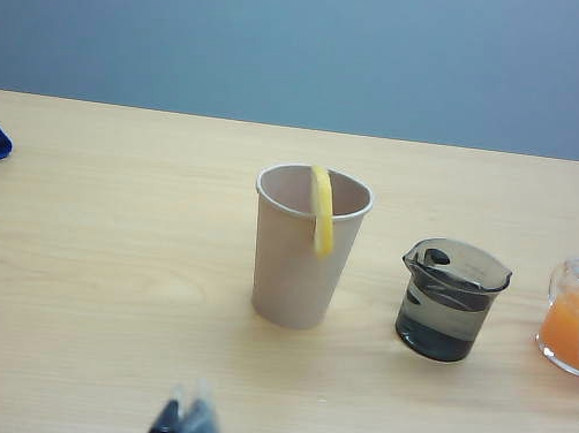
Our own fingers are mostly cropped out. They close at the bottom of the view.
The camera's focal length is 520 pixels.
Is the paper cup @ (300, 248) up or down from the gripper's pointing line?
down
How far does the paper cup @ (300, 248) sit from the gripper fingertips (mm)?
216
